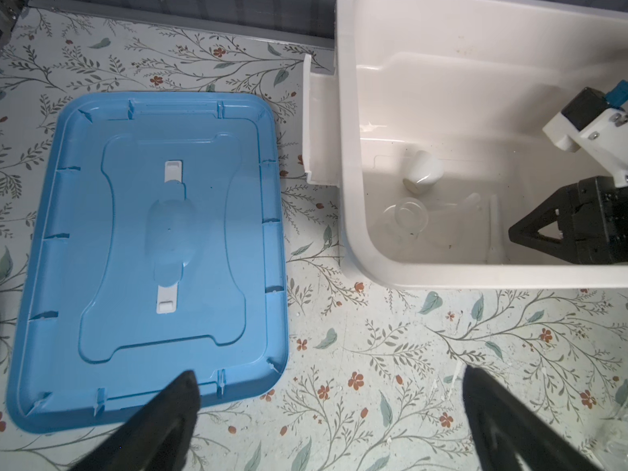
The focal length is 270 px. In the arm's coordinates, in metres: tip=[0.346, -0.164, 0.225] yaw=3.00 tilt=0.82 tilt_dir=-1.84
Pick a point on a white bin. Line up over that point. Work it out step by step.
White bin: pixel (488, 276)
Spot straight below the gripper: (302, 351)
Gap right in the image ≈ 0.099 m
Gap up in the image ≈ 0.045 m
Image right, in the arm's axes = (cos(yaw), sin(yaw)) = (cos(3.00), sin(3.00)) = (-0.990, 0.141)
Image up, in the arm's axes = (-sin(yaw), cos(yaw)) = (-0.141, -0.990)
Move = gap right × image right + gap up × image up = 0.099 × (-0.990, 0.141) + 0.045 × (-0.141, -0.990) = (-0.104, -0.031) m
Goal = tip + move = (0.346, -0.164) + (-0.104, -0.031) = (0.242, -0.195) m
Distance to move = √((-0.104)² + (-0.031)²) = 0.109 m
Already lined up (within 0.02 m)? 0.109 ≥ 0.02, so no
